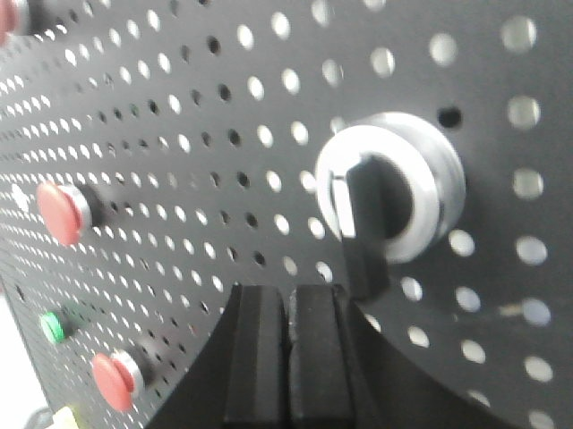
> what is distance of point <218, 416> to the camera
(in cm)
7 cm
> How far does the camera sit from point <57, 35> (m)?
0.24 m
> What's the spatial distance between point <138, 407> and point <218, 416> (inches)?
12 in
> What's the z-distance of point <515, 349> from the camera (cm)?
12 cm
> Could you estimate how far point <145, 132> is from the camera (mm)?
211 mm
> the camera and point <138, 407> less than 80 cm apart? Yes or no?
yes
